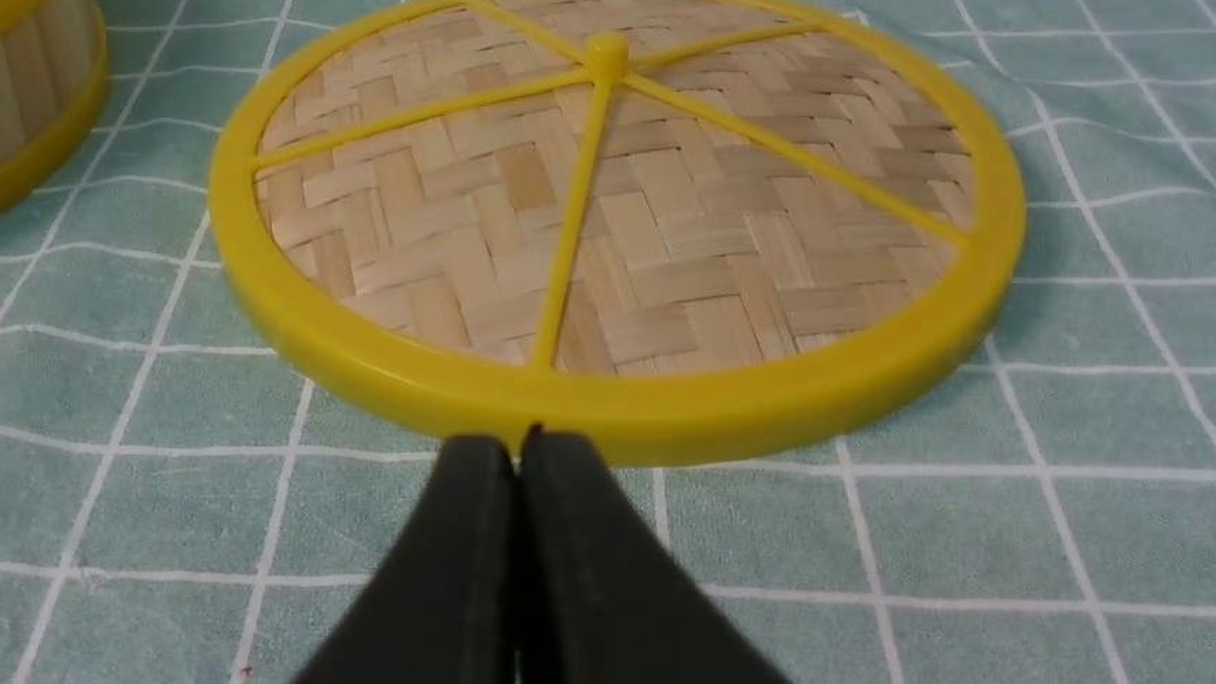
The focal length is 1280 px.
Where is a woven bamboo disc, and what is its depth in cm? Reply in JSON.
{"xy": [619, 207], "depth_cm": 37.9}
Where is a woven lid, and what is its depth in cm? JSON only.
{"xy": [763, 197], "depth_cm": 38.1}
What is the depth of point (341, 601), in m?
0.29
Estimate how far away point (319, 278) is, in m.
0.37
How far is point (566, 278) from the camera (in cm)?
35.5
